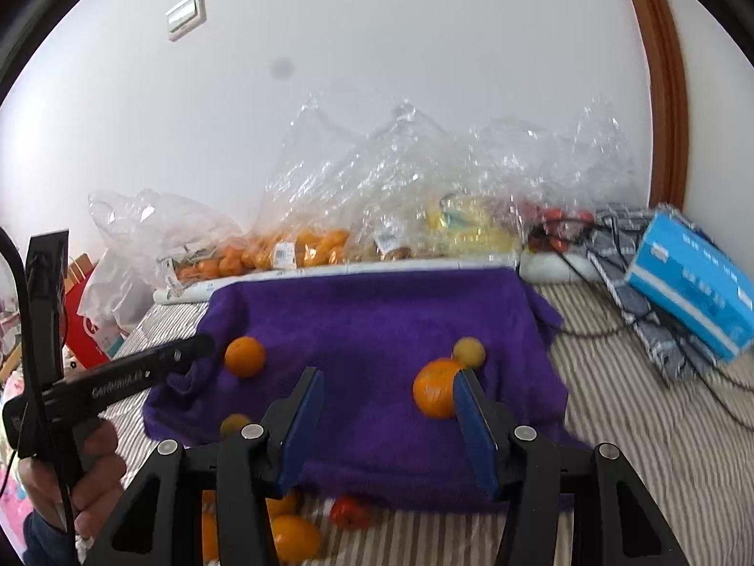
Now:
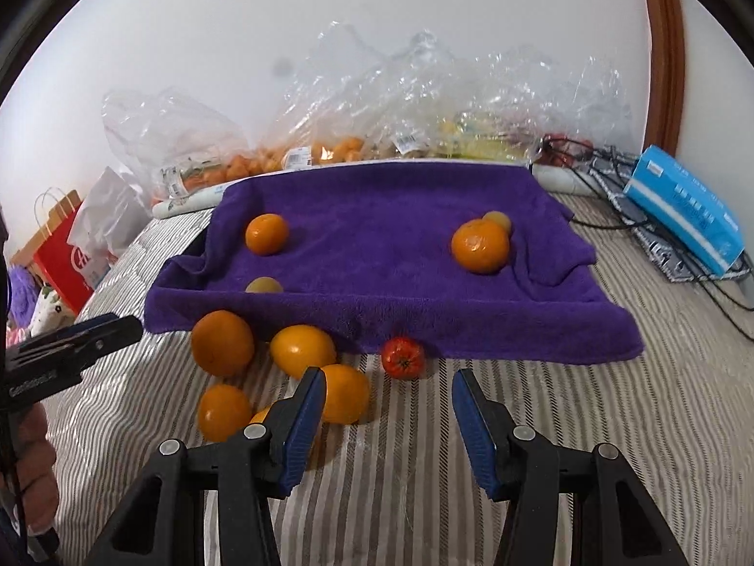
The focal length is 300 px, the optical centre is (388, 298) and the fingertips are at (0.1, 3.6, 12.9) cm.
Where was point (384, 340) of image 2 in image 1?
[339, 491]
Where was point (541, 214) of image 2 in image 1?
[519, 341]
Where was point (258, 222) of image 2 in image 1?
[235, 347]
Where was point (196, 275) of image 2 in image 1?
[183, 395]
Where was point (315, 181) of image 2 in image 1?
[294, 292]
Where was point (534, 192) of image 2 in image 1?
[515, 308]
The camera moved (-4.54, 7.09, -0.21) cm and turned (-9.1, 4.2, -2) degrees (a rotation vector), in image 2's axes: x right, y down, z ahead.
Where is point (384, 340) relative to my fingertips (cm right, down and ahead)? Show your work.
Same point in image 1: (339, 491)
Lens distortion: too large to triangulate
Depth by eye ~ 17.2 cm
Right of the camera = (x - centre x) * depth / focal length = (384 - 388) * 17.2 / 300 = -0.2 cm
Down from the camera = (y - centre y) * depth / focal length = (340 - 298) * 17.2 / 300 = 2.4 cm
From the fingertips = (right, down, depth) - fingertips = (-0.2, 2.4, 17.2) - (0.1, 3.6, 12.9) = (-0.3, -1.2, 4.3) cm
Between the fingers? no
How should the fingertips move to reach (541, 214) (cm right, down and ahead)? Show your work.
Same point in image 1: (519, 341)
Lens distortion: too large to triangulate
Depth by eye ~ 21.8 cm
Right of the camera ~ 12.7 cm
Down from the camera ~ -6.9 cm
From the fingertips = (right, down, depth) - fingertips = (12.7, -6.9, 21.8) - (0.1, 3.6, 12.9) = (12.6, -10.5, 8.9) cm
Between the fingers? no
